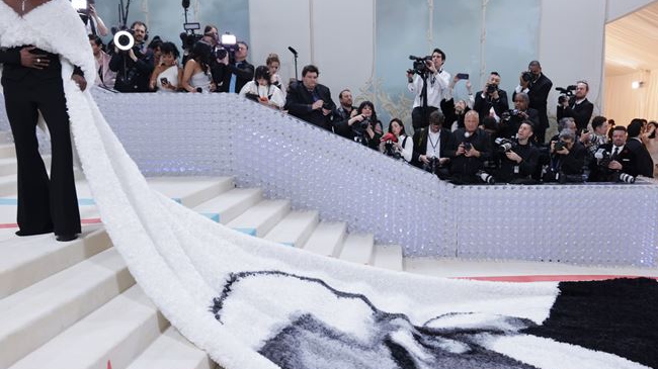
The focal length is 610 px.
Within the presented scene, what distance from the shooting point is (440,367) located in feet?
8.73

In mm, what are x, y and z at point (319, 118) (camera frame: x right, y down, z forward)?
(-95, -671, 6293)

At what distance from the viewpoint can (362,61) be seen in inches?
365

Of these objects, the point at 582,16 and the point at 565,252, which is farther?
the point at 582,16

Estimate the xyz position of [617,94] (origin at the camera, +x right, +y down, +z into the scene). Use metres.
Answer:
(7.66, -2.40, 15.98)

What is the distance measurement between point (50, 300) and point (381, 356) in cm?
134

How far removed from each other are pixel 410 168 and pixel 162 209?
2886 millimetres

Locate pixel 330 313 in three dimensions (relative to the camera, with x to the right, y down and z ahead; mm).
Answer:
(8, 623, 2928)

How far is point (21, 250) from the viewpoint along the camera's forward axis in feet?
8.55

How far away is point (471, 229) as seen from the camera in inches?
215

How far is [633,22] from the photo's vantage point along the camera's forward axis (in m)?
9.17

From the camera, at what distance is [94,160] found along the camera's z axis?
2770 millimetres

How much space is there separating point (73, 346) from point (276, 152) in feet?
11.6

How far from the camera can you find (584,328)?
3.20m

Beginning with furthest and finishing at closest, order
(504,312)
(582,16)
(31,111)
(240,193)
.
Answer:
(582,16) → (240,193) → (504,312) → (31,111)

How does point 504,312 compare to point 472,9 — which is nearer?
point 504,312

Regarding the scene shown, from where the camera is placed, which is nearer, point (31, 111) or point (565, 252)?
point (31, 111)

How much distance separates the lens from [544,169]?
19.7 ft

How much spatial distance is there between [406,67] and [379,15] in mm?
865

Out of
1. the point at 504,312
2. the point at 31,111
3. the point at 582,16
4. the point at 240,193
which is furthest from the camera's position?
the point at 582,16

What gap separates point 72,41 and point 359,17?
6.83 m

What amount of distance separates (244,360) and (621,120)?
53.2 ft

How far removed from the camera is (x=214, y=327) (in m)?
2.37
